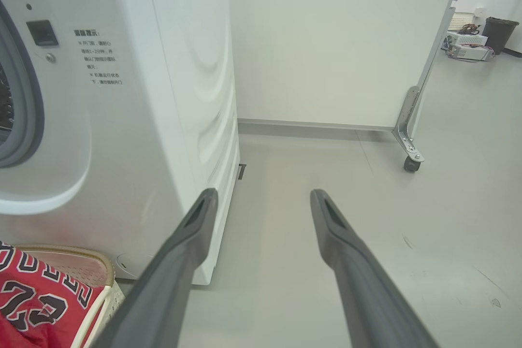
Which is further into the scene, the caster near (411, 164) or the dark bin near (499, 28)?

dark bin

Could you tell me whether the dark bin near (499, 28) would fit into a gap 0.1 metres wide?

No

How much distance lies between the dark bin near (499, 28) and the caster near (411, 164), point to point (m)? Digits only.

2.41

